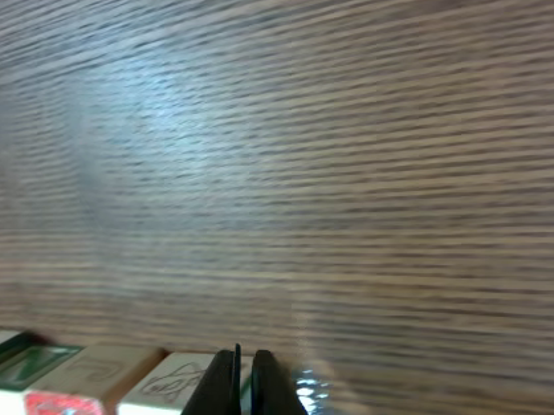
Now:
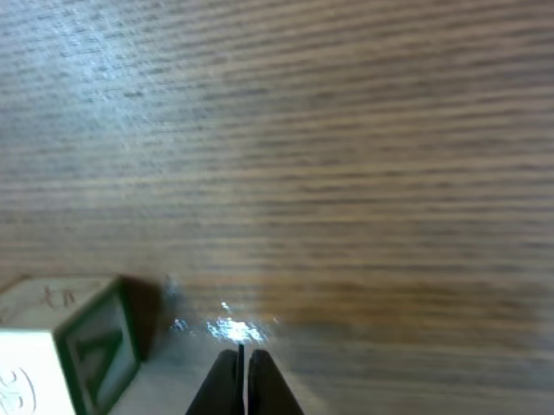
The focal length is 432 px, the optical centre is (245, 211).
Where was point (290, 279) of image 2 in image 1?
[417, 379]
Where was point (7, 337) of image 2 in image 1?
out of view
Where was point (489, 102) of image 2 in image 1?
out of view
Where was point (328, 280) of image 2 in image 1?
[455, 384]
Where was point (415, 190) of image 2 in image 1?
[549, 309]
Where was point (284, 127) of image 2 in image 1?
[420, 242]
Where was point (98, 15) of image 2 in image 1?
[254, 136]
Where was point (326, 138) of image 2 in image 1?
[461, 255]
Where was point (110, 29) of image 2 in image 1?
[264, 148]
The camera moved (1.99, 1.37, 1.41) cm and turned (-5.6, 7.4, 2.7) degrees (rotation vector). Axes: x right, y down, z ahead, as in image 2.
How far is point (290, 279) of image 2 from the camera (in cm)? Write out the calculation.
Match in image 1: (417, 379)
Lens distortion: small
With the camera's turn undone = (417, 379) rotated by (5.6, -7.4, -2.7) degrees = (357, 320)
Parallax in x = 357 - 290 = 67 px
Pixels from centre = 357 - 245 = 112 px
Depth = (focal length * move right - pixels from centre * move ahead) / parallax = (432 * 1.99 - 112 * 1.41) / 67 = (859.68 - 157.92) / 67 = 701.76 / 67 = 10.5 cm
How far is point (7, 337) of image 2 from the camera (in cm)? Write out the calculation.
Match in image 1: out of view, so can't triangulate
Depth by eye: about 9.1 cm
